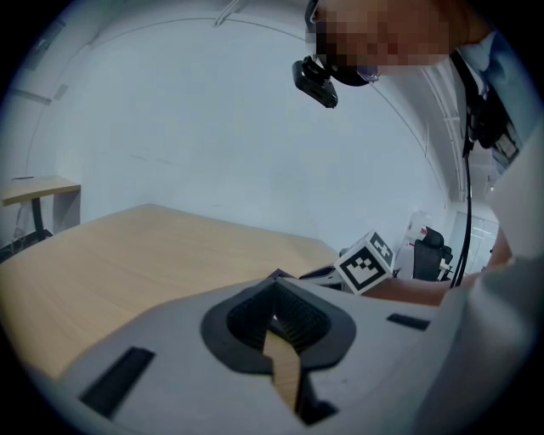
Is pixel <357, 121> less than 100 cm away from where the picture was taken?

Yep.

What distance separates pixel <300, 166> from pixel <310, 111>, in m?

Roughly 0.290 m.

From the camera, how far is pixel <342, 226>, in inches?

Roughly 30.0 in.

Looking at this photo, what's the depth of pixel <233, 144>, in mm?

Roughly 513 mm.

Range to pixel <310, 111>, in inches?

Roughly 20.5 in.

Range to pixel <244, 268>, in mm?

Roughly 416 mm.

